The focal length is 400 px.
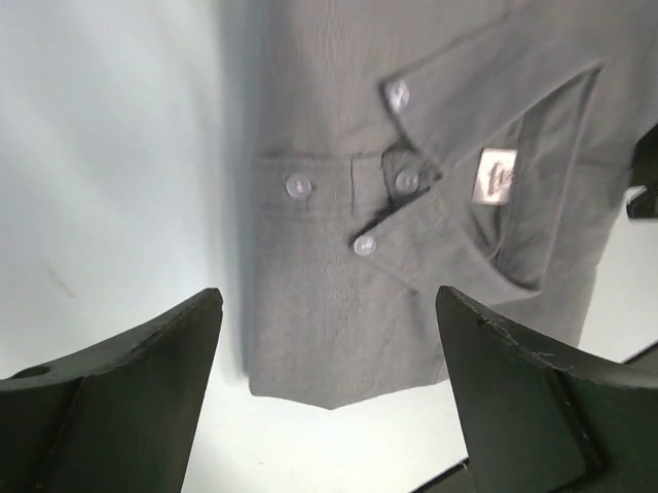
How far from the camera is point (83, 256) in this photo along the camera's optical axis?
206 millimetres

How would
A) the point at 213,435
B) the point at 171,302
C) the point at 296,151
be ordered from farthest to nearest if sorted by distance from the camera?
the point at 213,435 → the point at 171,302 → the point at 296,151

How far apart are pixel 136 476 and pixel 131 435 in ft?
0.034

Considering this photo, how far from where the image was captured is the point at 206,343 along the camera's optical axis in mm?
132

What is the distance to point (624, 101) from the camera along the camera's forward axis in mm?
258

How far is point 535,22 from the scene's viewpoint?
218mm

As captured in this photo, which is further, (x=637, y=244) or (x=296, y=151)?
(x=637, y=244)

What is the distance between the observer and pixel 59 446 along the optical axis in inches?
2.44

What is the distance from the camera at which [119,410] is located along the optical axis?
0.079 m

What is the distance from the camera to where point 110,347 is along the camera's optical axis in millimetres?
90

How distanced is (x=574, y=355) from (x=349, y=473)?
0.296m

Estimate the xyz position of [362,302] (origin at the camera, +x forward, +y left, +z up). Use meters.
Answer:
(0.236, -0.017, -0.034)

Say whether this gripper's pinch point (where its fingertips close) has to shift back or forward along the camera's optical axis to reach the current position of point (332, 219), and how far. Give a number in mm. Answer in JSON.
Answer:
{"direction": "forward", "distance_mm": 63}

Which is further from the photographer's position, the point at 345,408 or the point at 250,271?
the point at 345,408

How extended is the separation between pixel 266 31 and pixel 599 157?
223 millimetres

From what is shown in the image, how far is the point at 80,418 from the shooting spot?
67 mm

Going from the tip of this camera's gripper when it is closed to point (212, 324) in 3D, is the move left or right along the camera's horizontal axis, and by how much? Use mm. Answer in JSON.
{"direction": "left", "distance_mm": 40}

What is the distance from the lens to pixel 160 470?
0.097 metres

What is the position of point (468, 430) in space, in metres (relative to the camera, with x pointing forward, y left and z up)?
(0.117, -0.040, -0.055)

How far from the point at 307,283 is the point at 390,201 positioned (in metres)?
0.064

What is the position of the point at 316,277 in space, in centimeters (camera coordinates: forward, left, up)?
(22.4, 0.9, -1.8)

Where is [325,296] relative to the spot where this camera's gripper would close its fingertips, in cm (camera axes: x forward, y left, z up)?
(7.9, 0.2, -1.1)

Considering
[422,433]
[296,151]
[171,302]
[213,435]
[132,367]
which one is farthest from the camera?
[422,433]

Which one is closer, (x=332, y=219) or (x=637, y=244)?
(x=332, y=219)

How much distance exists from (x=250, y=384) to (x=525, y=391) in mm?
197

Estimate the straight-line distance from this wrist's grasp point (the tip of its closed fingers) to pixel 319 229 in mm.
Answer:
69

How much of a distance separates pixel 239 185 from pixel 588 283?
9.79 inches
